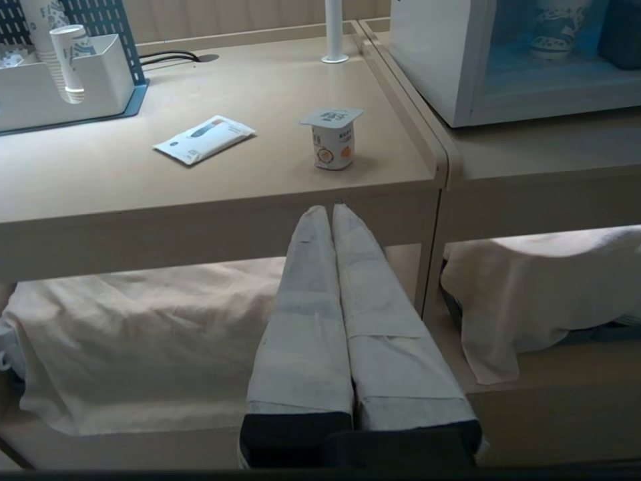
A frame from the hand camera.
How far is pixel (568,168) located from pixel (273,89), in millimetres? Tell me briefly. Just about 499 mm.
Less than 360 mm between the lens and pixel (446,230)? No
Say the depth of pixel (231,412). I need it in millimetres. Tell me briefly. Estimated at 838 mm.
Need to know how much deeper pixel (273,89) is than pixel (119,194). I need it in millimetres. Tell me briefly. Looks like 256 mm.
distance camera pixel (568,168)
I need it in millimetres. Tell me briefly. Looks like 534 mm.
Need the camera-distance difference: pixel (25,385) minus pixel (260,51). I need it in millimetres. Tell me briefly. That's about -144 mm.
